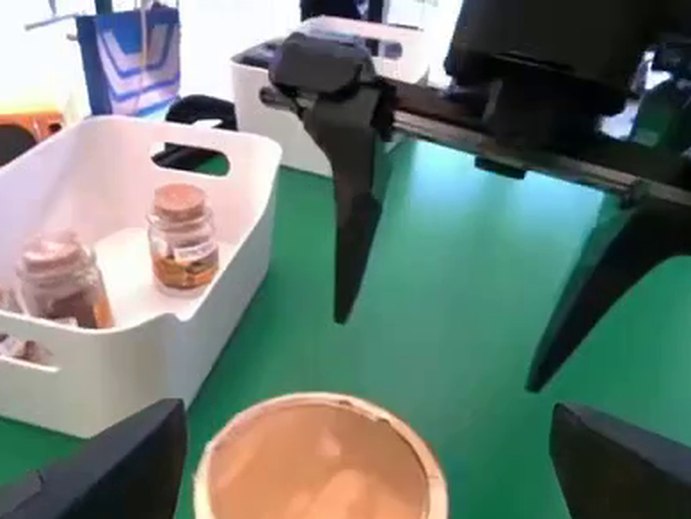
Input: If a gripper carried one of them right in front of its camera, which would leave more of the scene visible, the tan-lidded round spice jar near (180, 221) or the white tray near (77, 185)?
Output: the tan-lidded round spice jar
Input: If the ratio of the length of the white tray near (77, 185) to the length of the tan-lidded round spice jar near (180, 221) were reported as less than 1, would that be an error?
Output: yes
